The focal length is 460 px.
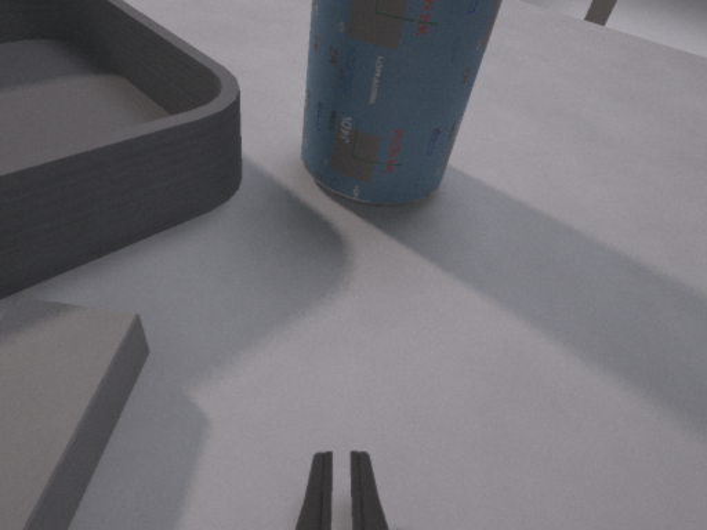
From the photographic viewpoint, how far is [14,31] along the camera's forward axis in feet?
0.804

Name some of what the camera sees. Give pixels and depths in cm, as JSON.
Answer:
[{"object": "can", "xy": [390, 93], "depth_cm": 15.7}, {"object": "block", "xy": [60, 403], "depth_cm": 10.0}]

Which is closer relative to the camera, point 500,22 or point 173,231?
point 173,231

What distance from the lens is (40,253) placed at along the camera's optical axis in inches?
5.44

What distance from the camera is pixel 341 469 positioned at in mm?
117

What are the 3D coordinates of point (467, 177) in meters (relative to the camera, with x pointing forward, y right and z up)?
(0.223, 0.055, 0.042)

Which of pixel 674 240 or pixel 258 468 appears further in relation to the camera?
pixel 674 240

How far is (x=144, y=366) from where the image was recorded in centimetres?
12.9

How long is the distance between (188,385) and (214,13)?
0.297 m

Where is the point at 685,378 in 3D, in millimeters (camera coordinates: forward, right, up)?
(154, 110, -38)

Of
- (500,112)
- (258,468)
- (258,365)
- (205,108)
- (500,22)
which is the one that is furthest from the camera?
(500,22)

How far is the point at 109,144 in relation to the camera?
13.4 centimetres

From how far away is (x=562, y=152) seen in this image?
255 mm

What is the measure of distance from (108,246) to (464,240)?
0.431ft

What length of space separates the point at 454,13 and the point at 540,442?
12.9cm

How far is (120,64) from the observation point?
23.2 cm

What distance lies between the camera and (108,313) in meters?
0.118

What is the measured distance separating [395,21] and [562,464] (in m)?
0.137
